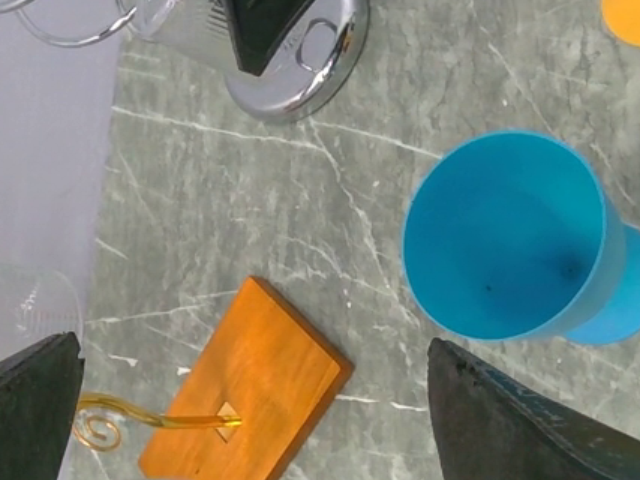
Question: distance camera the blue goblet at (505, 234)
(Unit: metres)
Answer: 0.333 metres

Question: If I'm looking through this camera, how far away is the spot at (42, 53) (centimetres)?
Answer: 66.5 centimetres

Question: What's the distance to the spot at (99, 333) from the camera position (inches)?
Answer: 26.5 inches

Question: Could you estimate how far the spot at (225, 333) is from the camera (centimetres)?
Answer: 53.6 centimetres

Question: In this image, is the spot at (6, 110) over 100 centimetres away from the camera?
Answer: no

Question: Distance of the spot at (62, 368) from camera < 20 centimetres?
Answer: yes

